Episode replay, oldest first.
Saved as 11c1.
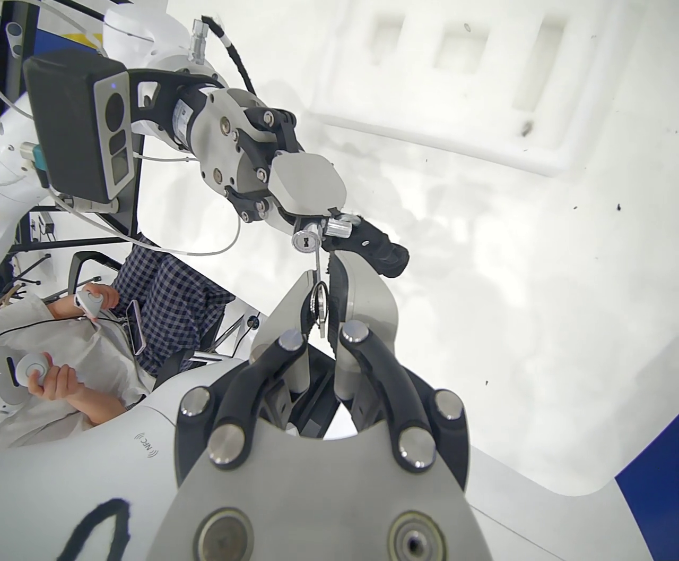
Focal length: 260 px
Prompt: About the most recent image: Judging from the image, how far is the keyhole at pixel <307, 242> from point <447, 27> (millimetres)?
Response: 315

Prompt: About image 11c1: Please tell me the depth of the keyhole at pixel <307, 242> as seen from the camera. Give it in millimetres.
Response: 161

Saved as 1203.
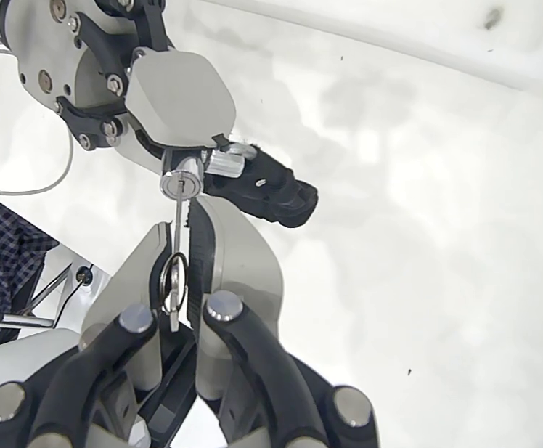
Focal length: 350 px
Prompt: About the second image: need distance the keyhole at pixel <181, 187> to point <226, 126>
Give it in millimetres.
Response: 38

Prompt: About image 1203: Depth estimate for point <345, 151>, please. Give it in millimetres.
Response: 348

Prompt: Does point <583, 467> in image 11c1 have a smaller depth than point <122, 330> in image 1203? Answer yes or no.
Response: no

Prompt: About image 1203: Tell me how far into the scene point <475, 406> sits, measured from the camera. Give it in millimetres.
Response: 378

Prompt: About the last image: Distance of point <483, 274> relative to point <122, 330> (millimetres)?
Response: 353

